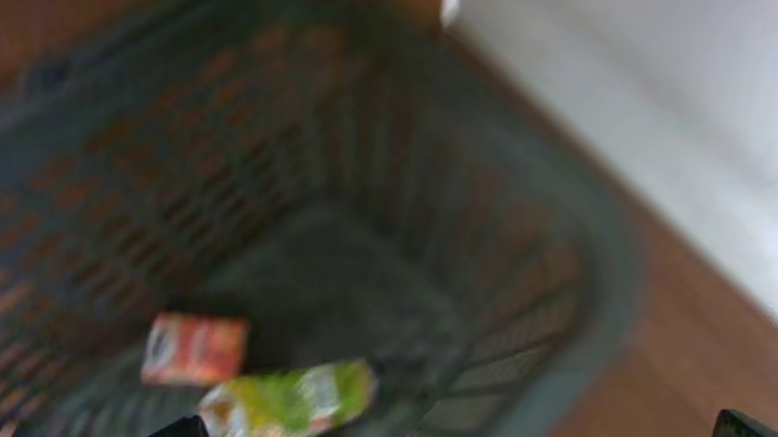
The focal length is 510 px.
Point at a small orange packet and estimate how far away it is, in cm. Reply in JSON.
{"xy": [195, 346], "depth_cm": 42.1}
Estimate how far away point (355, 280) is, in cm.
48.7
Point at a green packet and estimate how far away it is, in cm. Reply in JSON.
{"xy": [262, 411], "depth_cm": 40.1}
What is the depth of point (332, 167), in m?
0.475
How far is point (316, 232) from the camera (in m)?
0.496
